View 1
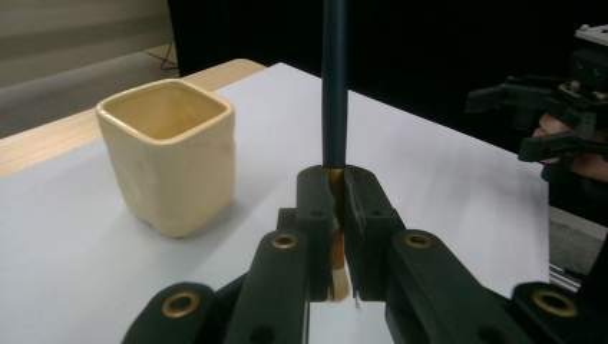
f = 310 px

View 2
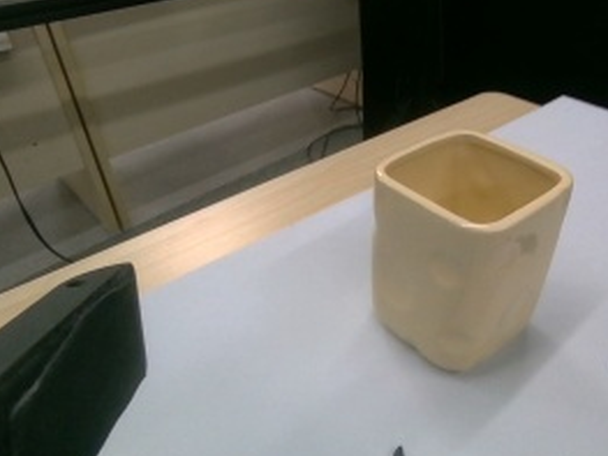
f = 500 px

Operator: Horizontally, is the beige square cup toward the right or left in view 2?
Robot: right
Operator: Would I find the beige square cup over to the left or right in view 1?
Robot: left
